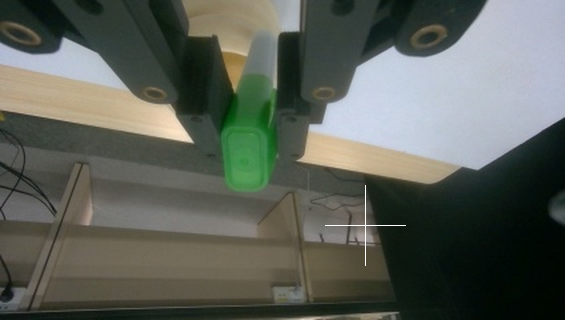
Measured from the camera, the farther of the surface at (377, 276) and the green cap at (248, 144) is the surface at (377, 276).
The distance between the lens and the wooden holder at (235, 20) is 0.7 ft.
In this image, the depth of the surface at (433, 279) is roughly 3.5 ft.
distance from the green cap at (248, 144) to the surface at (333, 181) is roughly 5.9 ft
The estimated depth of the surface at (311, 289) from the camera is 5.0 ft.
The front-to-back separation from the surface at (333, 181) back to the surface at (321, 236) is 2.2 ft.
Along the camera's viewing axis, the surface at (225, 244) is 5.0 ft out.
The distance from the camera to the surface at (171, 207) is 6.3 ft.
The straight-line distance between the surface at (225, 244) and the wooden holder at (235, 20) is 4.7 ft.
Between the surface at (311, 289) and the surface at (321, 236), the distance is 3.3 ft.
